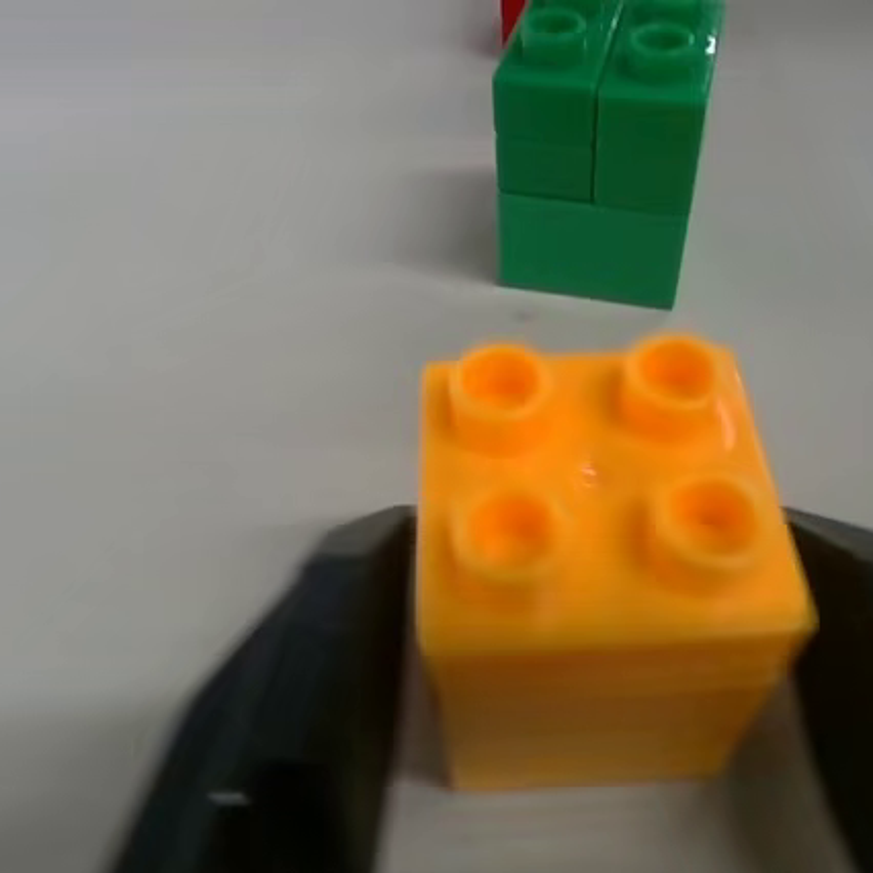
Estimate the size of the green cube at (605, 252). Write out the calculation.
Physical size ≈ 2.8 cm
Endpoints: (501, 240), (678, 262)
Size in the image = √((678 - 501)² + (262 - 240)²) = 178 px
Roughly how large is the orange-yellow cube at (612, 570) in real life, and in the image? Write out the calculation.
Physical size ≈ 4.7 cm
Endpoints: (602, 356), (623, 781)
Size in the image = √((623 - 602)² + (781 - 356)²) = 426 px
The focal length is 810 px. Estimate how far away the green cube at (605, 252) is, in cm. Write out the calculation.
Depth = focal length × physical size / size in the image = 810 × 2.8 / 178 = 12.7 cm
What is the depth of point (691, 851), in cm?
8.5
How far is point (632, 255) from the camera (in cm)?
12.6
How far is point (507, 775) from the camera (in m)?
0.086
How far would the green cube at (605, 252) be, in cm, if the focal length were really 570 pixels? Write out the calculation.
Depth = focal length × physical size / size in the image = 570 × 2.8 / 178 = 9.0 cm
